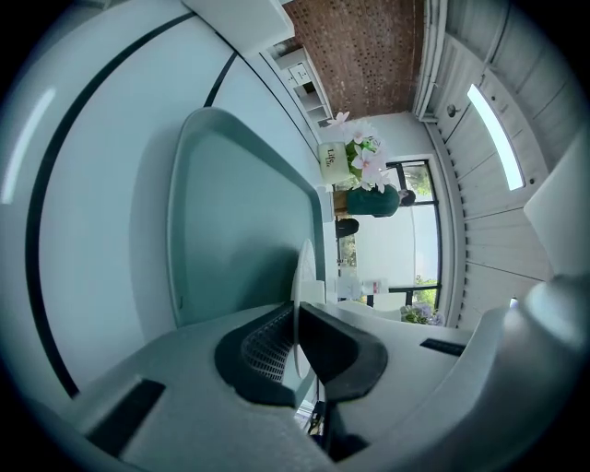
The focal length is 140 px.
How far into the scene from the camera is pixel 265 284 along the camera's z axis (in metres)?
0.124

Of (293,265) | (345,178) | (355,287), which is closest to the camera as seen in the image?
(293,265)

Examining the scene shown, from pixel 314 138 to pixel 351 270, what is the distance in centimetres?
292.6

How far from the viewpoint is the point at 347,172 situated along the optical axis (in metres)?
0.355

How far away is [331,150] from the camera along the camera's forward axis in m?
0.345

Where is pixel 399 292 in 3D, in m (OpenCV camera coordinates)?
(2.145, 1.202, 2.336)

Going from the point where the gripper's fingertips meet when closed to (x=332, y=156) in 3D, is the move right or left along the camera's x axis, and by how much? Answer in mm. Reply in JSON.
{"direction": "right", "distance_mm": 94}

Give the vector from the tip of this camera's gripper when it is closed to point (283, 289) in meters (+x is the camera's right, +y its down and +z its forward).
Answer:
(-0.021, 0.008, 0.040)

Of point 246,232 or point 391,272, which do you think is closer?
point 246,232

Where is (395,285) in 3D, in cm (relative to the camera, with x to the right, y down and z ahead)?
(205.0, 105.0, 240.2)

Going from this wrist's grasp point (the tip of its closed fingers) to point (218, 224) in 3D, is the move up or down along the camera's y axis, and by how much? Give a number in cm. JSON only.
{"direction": "up", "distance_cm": 6.0}

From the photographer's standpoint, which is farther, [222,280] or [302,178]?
[302,178]

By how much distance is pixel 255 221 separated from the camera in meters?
0.119

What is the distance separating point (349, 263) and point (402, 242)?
1.167 meters

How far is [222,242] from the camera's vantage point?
0.087m

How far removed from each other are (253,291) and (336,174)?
0.367m

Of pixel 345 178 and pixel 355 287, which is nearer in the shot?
pixel 345 178

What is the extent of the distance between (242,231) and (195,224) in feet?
0.125

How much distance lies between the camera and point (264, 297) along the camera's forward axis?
0.120m

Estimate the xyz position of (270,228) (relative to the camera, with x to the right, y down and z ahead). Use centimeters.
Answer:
(-2.5, -0.6, 13.9)

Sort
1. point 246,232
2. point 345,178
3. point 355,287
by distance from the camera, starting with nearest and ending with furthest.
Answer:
point 246,232 < point 345,178 < point 355,287

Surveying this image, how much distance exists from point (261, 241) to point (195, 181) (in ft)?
0.236

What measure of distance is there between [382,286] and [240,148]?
8.478 ft

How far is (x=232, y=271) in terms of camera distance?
9.2 cm

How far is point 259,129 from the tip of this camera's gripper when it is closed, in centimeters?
17.5

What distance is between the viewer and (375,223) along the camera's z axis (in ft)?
8.601

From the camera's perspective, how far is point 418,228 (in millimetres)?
2255
